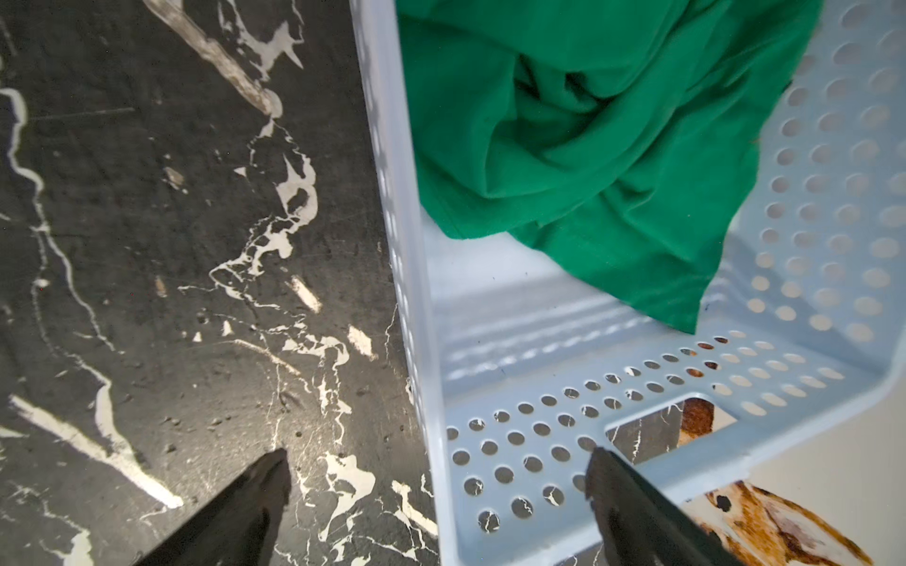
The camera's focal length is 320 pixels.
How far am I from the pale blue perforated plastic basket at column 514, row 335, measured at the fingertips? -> 0.106m
